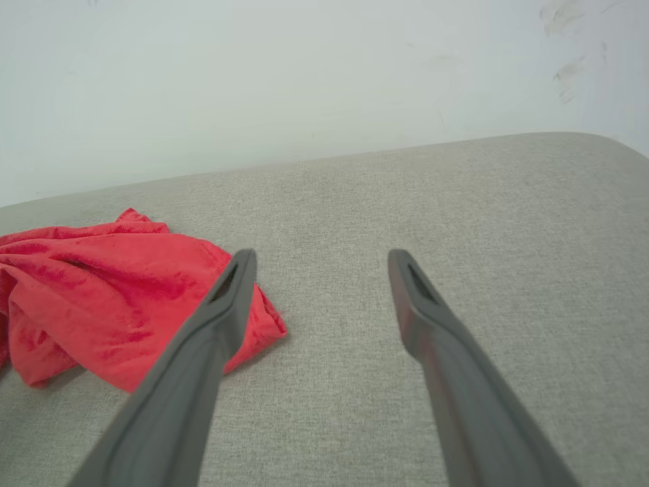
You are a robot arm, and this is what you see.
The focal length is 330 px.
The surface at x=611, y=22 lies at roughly 0.486 meters from the camera.
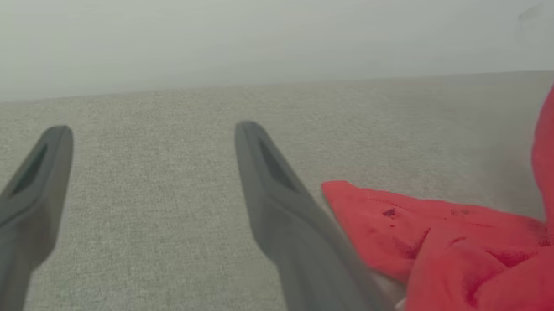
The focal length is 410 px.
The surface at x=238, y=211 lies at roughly 0.292 meters from the camera.
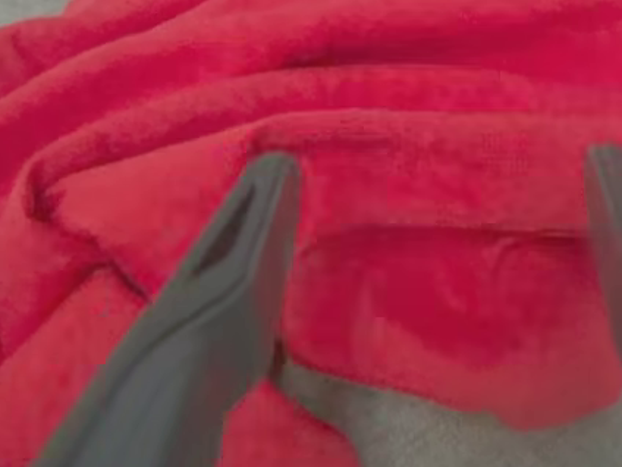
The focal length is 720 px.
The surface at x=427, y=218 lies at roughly 0.154 meters from the camera.
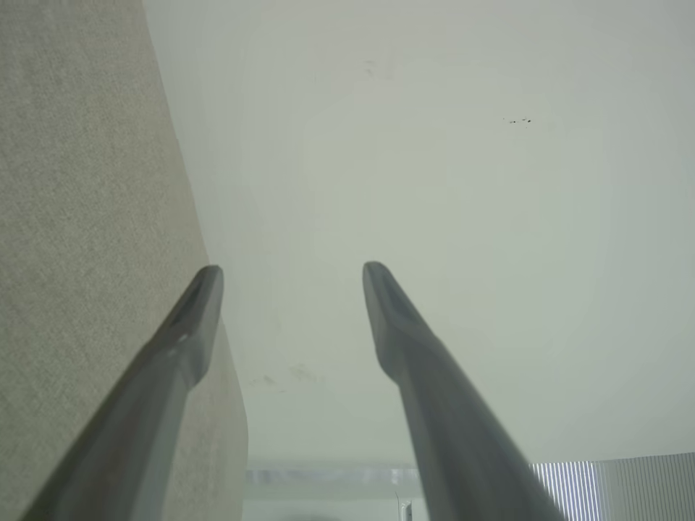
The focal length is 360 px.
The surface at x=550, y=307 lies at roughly 0.870 meters from the camera.
